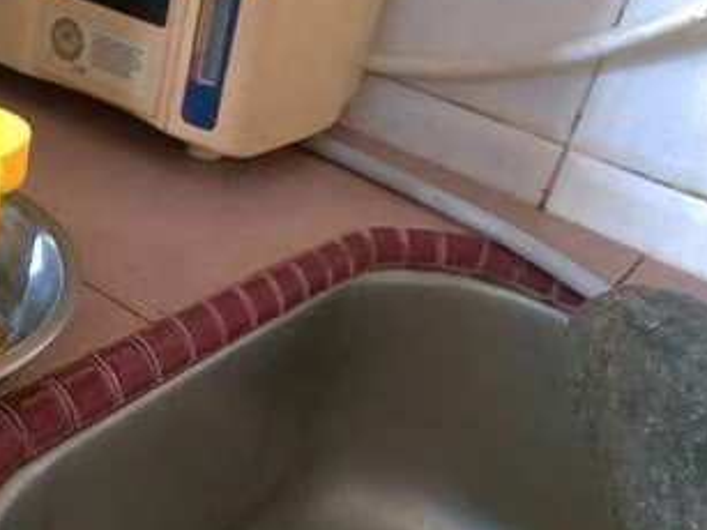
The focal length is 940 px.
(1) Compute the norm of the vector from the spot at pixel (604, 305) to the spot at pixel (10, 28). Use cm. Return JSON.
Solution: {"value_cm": 39.3}
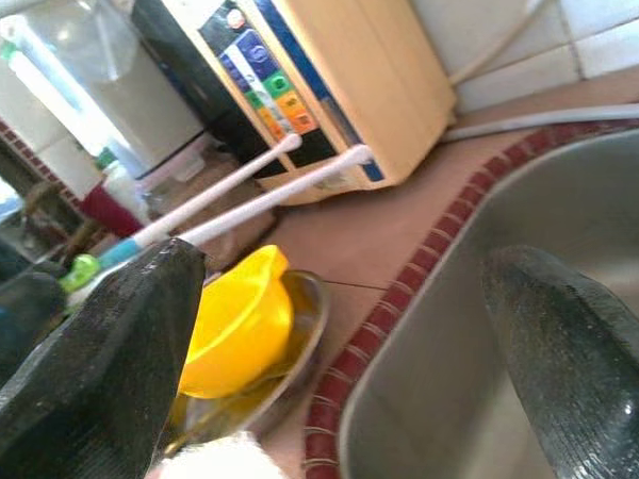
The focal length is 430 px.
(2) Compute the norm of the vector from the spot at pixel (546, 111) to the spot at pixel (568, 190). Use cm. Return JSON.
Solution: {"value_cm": 7.9}
